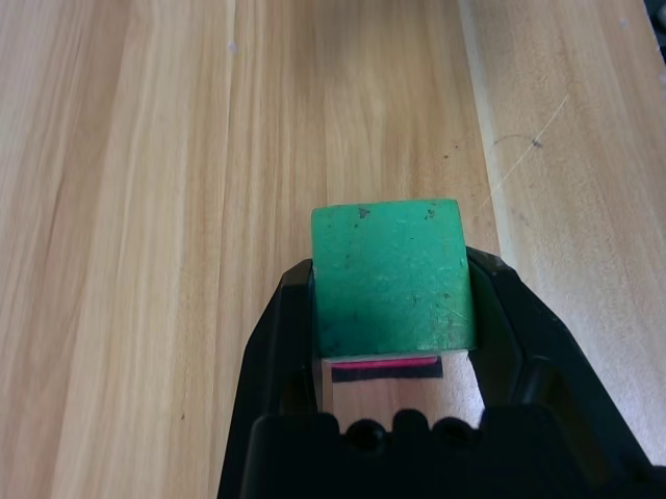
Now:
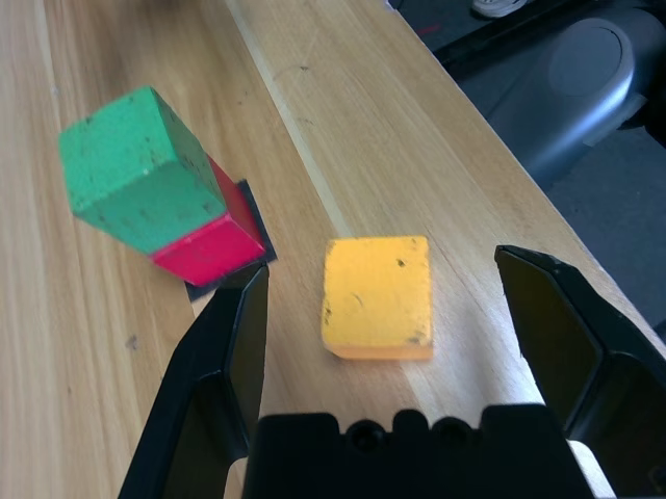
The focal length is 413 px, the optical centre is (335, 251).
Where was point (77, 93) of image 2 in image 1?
[257, 59]
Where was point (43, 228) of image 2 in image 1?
[187, 215]
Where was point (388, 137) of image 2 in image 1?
[616, 285]
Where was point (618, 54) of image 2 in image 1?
out of view
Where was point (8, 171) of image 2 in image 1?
[163, 127]
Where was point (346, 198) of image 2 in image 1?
hidden
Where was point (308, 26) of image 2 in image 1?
[557, 87]
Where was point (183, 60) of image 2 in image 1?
[390, 69]
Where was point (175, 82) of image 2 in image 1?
[373, 94]
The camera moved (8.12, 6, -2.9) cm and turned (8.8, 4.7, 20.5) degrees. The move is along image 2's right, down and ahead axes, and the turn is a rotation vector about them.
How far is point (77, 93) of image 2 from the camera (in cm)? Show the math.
In image 1: (257, 59)
Lens distortion: small
Corrected for the turn = (257, 59) rotated by (-8.8, -4.7, -20.5) degrees = (177, 170)
Shift in x = 177 − 77 = 100 px
Pixels from centre = 177 − 335 = -158 px
Depth = (focal length × move right − pixels from centre × move ahead) ÷ shift = (413 × 8.12 − (-158) × (-2.9)) ÷ 100 = (3353.56 − 458.2) ÷ 100 = 2895.36 ÷ 100 = 29.0 cm
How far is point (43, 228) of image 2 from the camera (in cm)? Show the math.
In image 1: (187, 215)
Lens distortion: small
Corrected for the turn = (187, 215) rotated by (-8.8, -4.7, -20.5) degrees = (155, 340)
Shift in x = 155 − 43 = 112 px
Pixels from centre = 155 − 335 = -180 px
Depth = (focal length × move right − pixels from centre × move ahead) ÷ shift = (413 × 8.12 − (-180) × (-2.9)) ÷ 112 = (3353.56 − 522) ÷ 112 = 2831.56 ÷ 112 = 25.3 cm
